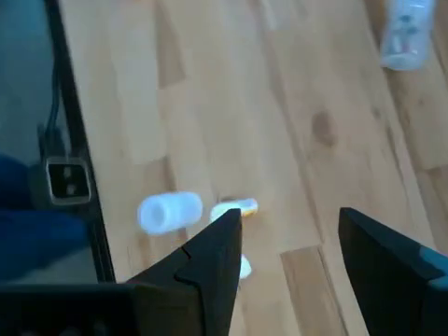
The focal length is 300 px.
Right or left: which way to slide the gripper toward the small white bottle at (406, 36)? Right, that's it.
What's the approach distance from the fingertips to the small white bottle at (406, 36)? About 16.8cm, forward only.
